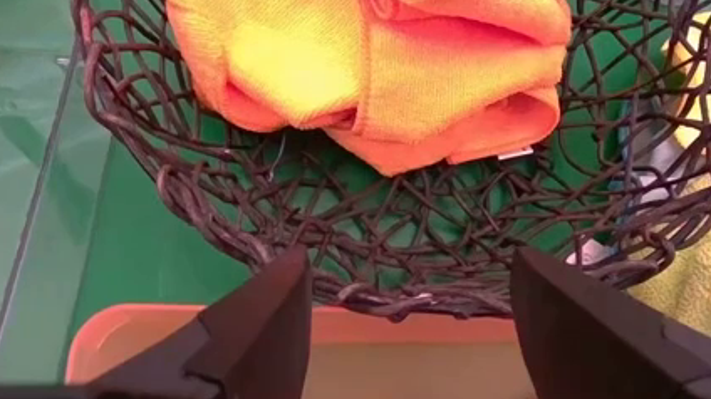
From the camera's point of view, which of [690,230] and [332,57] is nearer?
[690,230]

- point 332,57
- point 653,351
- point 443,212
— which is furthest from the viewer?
point 443,212

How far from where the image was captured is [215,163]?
0.952 ft

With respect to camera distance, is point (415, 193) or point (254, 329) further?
point (415, 193)

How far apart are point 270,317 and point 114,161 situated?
0.902 feet

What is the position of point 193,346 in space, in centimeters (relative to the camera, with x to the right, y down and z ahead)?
(-2.0, 1.8, 6.7)

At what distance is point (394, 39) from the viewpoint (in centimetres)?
25.2

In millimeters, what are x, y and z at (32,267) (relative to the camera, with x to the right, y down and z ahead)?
(-171, 36, 290)

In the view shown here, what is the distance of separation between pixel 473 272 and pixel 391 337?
57 millimetres

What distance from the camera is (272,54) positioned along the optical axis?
268 mm

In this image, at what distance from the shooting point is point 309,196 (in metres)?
0.31

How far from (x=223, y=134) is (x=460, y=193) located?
5.51 inches

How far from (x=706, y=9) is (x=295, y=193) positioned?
9.66 inches

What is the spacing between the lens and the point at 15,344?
0.28 meters

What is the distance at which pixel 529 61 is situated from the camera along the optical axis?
282 millimetres

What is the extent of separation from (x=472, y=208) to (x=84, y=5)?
0.22 meters

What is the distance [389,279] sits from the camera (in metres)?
0.30

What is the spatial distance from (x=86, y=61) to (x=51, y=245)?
0.444 ft

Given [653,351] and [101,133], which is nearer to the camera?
[653,351]

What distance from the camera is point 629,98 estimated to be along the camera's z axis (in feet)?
1.03

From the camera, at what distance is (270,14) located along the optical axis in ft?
0.89

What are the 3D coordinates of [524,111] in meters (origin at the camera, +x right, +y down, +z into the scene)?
(0.096, -0.050, 0.305)

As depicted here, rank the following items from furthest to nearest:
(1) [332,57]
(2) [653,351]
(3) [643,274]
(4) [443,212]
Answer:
(4) [443,212] → (1) [332,57] → (3) [643,274] → (2) [653,351]
